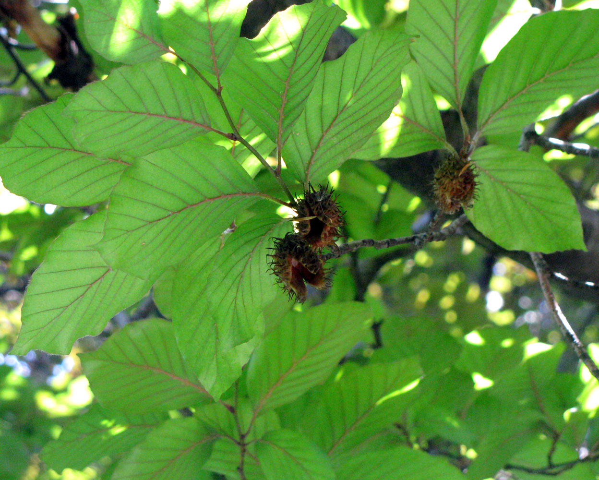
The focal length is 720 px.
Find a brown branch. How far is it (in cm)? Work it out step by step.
Location: (400, 241)
Endpoints: (321, 255), (466, 221)
Apparent size = √((466 - 321)² + (255 - 221)²) = 149 px
Real size ≈ 5.7 cm
Depth = focal length · real size / apparent size = 720 · 5.7 / 149 = 27.5 cm
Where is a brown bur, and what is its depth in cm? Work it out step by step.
Location: (297, 267)
Endpoints: (280, 238), (318, 289)
Apparent size = √((318 - 280)² + (289 - 238)²) = 64 px
Real size ≈ 2.0 cm
Depth = focal length · real size / apparent size = 720 · 2.0 / 64 = 22.5 cm
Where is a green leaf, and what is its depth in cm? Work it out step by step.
Location: (224, 302)
Endpoints: (202, 383), (251, 219)
Apparent size = √((251 - 202)² + (383 - 219)²) = 171 px
Real size ≈ 5.3 cm
Depth = focal length · real size / apparent size = 720 · 5.3 / 171 = 22.3 cm
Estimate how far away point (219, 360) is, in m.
0.23
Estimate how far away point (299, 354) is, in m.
0.29
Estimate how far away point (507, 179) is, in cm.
26.1
